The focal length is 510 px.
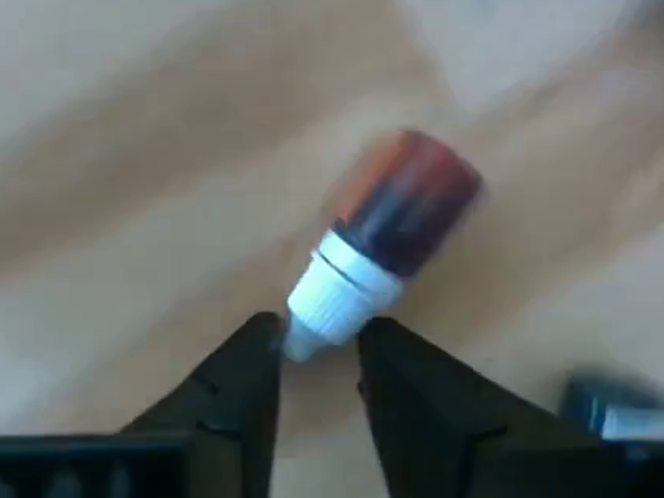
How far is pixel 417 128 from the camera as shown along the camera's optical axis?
0.11 m

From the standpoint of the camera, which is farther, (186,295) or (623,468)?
(186,295)

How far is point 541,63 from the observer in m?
0.11

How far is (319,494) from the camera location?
12.0 centimetres

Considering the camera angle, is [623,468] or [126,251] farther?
[126,251]

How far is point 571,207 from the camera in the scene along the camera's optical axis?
0.380 feet

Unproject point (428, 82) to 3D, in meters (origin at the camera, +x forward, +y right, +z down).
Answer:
(0.105, 0.019, -0.033)

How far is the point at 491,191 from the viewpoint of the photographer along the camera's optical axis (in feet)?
0.37

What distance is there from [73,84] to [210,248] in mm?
42

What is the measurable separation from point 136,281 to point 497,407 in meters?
0.07

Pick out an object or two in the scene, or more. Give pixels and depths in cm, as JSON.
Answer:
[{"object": "small dropper bottle", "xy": [388, 224], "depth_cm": 9.3}]

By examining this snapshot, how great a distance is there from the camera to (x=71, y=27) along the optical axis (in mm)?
91

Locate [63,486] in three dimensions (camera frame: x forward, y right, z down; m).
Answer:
(0.033, -0.019, 0.016)

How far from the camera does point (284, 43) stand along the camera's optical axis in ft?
0.32

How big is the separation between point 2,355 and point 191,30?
7.8 centimetres

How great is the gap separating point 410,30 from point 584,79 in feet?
0.12

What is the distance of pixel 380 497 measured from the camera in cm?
12.4

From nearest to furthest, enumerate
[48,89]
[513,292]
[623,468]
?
[623,468] < [48,89] < [513,292]
